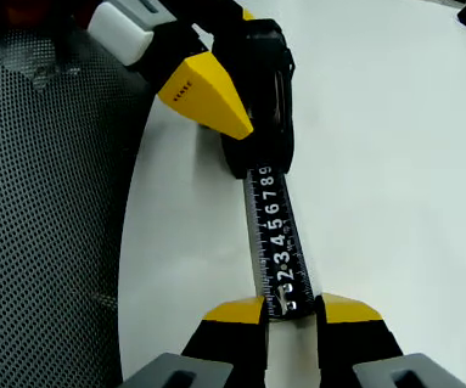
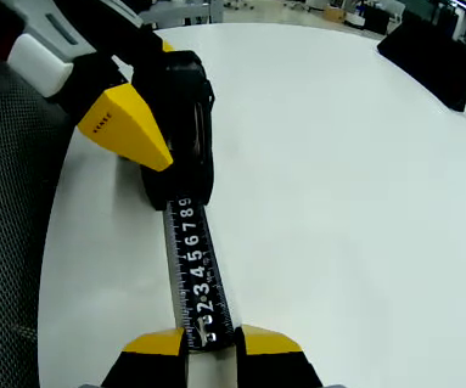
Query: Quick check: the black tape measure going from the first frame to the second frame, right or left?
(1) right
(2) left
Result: (2) left
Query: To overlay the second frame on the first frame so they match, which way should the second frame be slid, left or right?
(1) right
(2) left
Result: (1) right
